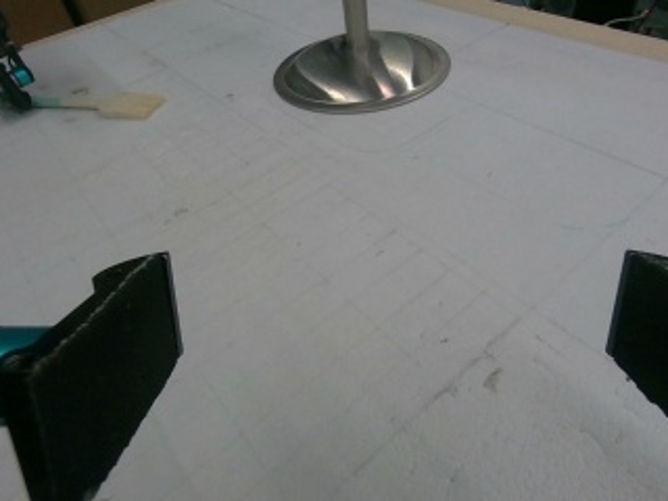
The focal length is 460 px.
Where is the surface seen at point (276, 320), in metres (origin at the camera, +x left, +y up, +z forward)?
(0.026, -0.032, 0.210)

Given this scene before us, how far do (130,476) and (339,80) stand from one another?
294 mm

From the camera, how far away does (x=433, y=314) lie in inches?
7.92

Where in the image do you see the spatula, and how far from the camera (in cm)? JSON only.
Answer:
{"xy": [126, 107], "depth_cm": 38.2}

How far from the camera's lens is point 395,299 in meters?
0.209

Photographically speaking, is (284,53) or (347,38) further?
(284,53)

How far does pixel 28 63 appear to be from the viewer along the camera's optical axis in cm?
49.1

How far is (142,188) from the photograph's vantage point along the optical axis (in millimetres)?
299

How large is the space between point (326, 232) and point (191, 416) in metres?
0.113

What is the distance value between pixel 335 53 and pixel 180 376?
0.295 meters

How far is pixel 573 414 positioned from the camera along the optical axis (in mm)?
163

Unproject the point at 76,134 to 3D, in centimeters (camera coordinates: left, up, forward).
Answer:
(20.4, 9.2, 36.3)

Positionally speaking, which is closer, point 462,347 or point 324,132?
point 462,347

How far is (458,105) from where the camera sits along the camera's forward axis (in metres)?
0.320

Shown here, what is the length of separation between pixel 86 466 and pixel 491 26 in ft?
1.484

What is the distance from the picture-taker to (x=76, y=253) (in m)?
0.262

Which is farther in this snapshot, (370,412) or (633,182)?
(633,182)

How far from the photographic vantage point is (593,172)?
0.826 ft
